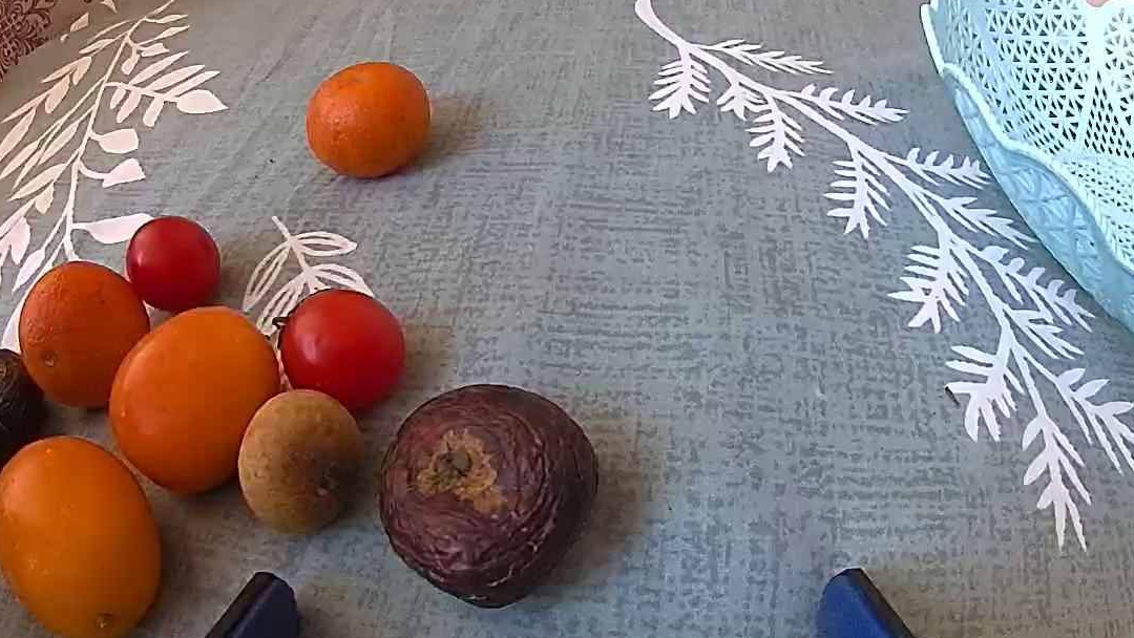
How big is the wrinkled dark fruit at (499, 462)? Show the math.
True size ≈ 3.8 cm
Edge pixels: (427, 581), (541, 395)
Size in pixels = √((541 − 427)² + (581 − 395)²) = 218 px
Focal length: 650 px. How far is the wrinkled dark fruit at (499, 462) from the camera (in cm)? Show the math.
Distance from the camera = focal length × true size / size in pixels = 650 × 3.8 / 218 = 11.3 cm
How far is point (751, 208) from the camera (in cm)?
16.9
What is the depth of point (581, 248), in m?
0.164
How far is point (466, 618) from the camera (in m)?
0.111
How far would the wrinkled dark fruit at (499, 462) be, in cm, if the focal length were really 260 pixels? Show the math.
Distance from the camera = focal length × true size / size in pixels = 260 × 3.8 / 218 = 4.5 cm
